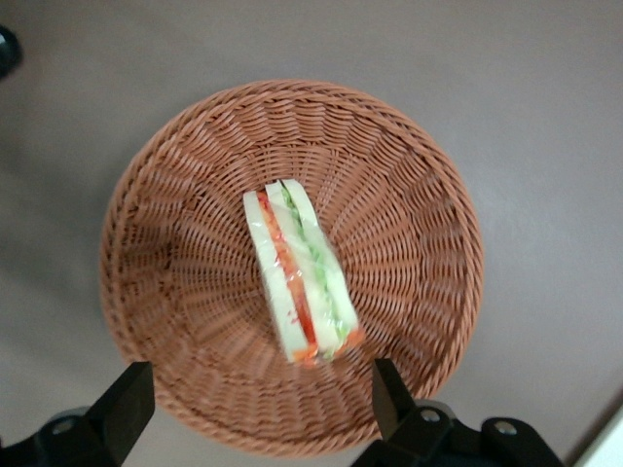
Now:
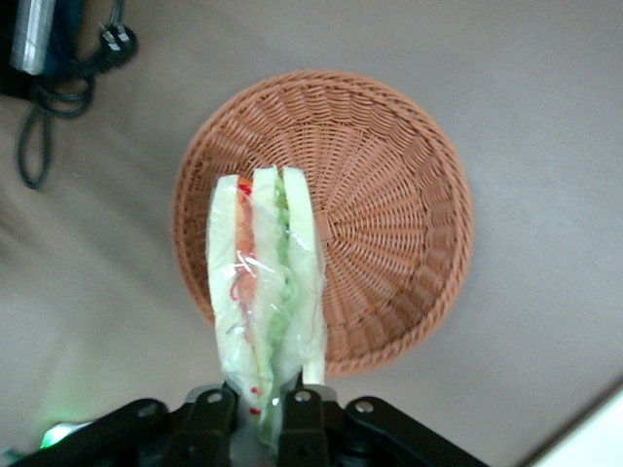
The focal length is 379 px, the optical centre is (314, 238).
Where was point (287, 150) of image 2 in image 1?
[247, 179]
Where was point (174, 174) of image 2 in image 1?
[96, 221]
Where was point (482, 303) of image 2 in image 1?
[485, 331]
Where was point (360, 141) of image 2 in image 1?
[337, 163]
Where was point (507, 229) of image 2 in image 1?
[504, 247]
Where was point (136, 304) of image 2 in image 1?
[58, 395]
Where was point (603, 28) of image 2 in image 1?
[579, 27]
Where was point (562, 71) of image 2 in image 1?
[544, 73]
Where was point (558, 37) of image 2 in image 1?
[537, 37]
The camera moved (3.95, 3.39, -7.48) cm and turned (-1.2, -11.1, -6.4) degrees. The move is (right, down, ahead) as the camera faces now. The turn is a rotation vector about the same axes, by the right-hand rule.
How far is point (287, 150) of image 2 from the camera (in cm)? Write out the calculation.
Same point in image 1: (247, 179)
Lens distortion: small
Without the rotation = (247, 179) rotated by (1.2, 11.1, 6.4) degrees = (328, 169)
Parallax in x = 328 - 287 = 41 px
Pixels from centre = 328 - 314 = 14 px
Depth = (focal length · move right - pixels from centre · move ahead) / parallax = (379 · 3.95 - 14 · (-7.48)) / 41 = (1497.05 - (-104.72)) / 41 = 1601.77 / 41 = 39.1 cm
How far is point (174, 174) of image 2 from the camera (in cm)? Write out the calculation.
Same point in image 1: (96, 221)
Lens distortion: small
Without the rotation = (96, 221) rotated by (1.2, 11.1, 6.4) degrees = (188, 196)
Parallax in y = 196 - 174 = 22 px
Pixels from centre = 196 - 238 = -42 px
Depth = (focal length · move down - pixels from centre · move ahead) / parallax = (379 · 3.39 - (-42) · (-7.48)) / 22 = (1284.81 - 314.16) / 22 = 970.65 / 22 = 44.1 cm
